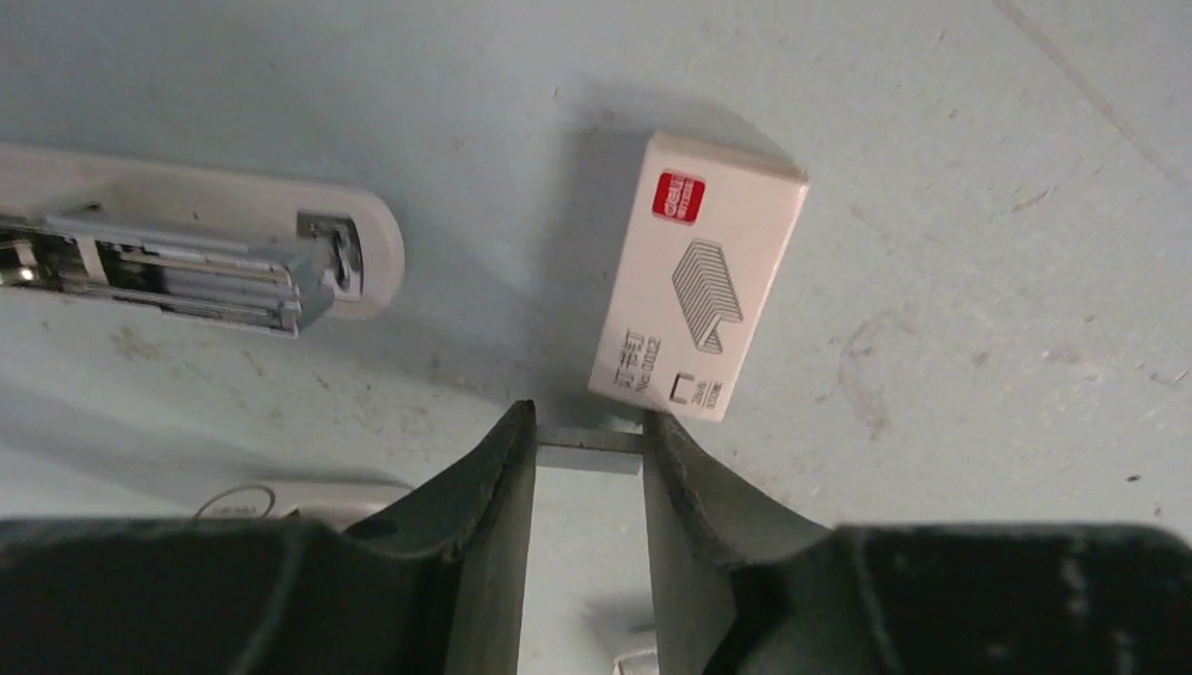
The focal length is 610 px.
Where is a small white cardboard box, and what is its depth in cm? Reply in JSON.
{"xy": [717, 203], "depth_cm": 10.9}
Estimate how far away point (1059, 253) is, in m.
0.124
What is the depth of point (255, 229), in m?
0.139
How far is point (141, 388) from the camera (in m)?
0.167
